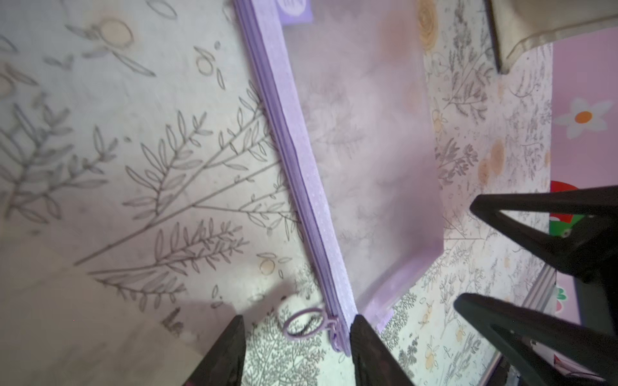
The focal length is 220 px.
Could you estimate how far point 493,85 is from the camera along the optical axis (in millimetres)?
223

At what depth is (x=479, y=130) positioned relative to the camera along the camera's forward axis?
0.21m

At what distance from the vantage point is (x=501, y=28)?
0.676 ft

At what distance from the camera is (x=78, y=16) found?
0.210ft

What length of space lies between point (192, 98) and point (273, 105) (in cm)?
3.3

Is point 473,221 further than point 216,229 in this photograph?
Yes

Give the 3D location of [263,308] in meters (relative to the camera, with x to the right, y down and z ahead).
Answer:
(-0.018, 0.047, 0.101)

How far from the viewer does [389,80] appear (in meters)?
0.14

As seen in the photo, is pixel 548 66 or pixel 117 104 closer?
pixel 117 104

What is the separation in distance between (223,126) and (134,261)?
55mm

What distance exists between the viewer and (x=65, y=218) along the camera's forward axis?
6.5 cm

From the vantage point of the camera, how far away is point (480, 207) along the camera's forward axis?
0.16 meters

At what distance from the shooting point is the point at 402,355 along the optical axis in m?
0.17

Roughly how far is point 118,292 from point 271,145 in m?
0.07

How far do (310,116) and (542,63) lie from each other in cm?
41.5

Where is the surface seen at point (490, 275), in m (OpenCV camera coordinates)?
(0.225, 0.084, 0.256)

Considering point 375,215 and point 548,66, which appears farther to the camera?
point 548,66

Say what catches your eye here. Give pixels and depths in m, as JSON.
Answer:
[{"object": "pencil pouch", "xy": [367, 150], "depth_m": 0.130}]
